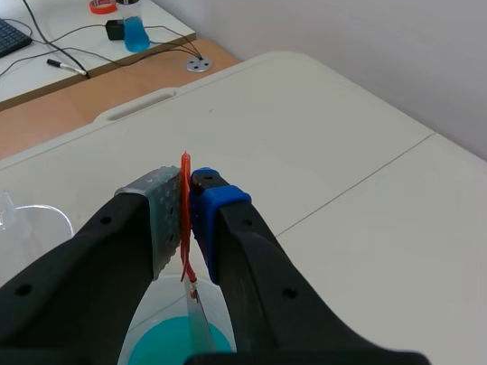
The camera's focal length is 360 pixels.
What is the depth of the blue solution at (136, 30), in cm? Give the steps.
Actual size ≈ 9.1 cm
Edge pixels: (136, 16), (137, 51)
Apparent size = √((137 − 136)² + (51 − 16)²) = 35 px
Distance from the camera = focal length × actual size ÷ apparent size = 360 × 9.1 ÷ 35 = 93.6 cm
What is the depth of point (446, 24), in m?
0.498
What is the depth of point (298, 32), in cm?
73.8
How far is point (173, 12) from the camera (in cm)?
113.5
